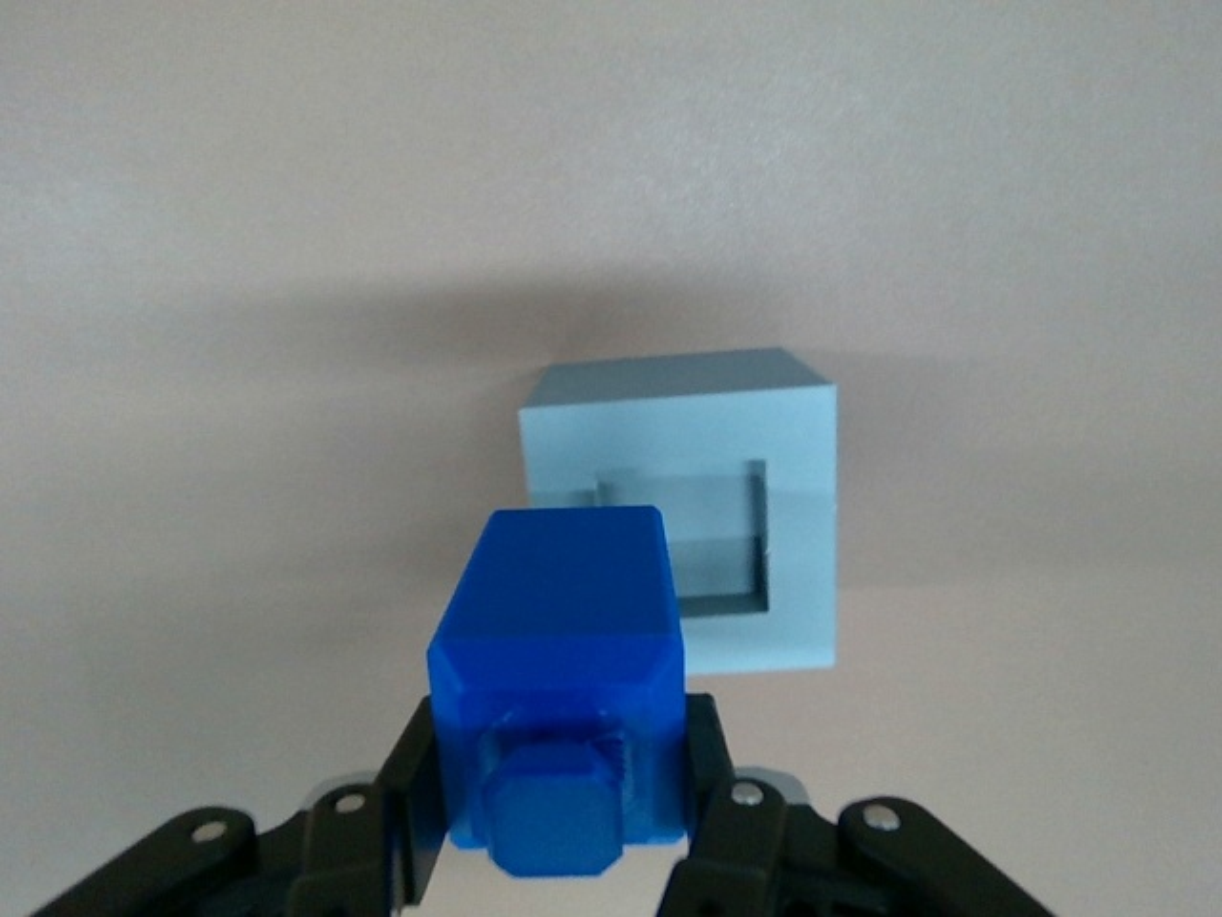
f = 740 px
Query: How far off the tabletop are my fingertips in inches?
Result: I'd estimate 5.9 inches.
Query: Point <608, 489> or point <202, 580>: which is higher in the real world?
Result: It's point <608, 489>.
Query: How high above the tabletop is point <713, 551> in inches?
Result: It's 2.8 inches up.
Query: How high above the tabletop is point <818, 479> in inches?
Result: It's 3.2 inches up.
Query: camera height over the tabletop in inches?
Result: It's 11.2 inches up.
